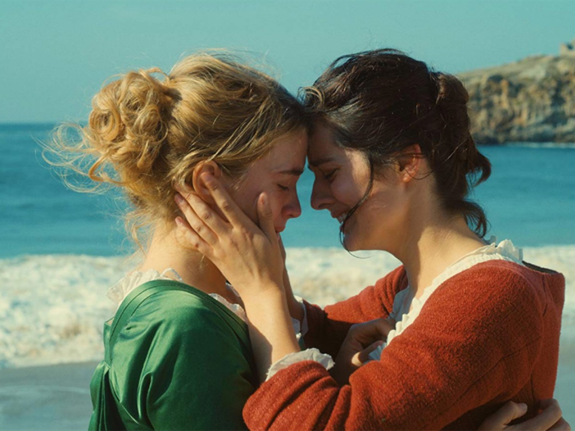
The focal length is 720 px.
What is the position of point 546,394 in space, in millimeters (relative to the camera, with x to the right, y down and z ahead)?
(853, 590, 2378)

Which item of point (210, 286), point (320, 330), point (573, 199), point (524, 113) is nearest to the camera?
point (210, 286)

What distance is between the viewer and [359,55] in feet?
8.65

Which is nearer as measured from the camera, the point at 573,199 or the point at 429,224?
the point at 429,224

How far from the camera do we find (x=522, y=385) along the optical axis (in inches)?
84.5

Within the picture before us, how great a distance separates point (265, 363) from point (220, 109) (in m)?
0.84

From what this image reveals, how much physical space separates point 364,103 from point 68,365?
420 centimetres

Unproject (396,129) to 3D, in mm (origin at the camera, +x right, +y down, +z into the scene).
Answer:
(383, -305, 2549)

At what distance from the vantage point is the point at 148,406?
2055 millimetres

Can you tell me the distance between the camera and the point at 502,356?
2035 mm

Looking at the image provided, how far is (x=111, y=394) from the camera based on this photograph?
7.31 feet

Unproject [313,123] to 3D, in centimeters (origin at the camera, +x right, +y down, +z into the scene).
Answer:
(10, -34, 267)

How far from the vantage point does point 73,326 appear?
6.76m

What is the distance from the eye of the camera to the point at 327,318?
3.27 meters

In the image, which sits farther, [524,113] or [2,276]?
[524,113]

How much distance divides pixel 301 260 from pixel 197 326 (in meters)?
8.37

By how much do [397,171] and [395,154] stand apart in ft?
0.21

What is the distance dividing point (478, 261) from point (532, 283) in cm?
22

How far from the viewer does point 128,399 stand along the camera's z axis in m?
2.10

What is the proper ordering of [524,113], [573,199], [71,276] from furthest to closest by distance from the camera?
1. [524,113]
2. [573,199]
3. [71,276]

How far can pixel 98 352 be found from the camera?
623 cm

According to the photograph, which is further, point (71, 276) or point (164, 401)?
point (71, 276)

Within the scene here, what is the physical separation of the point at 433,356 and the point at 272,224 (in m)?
0.77
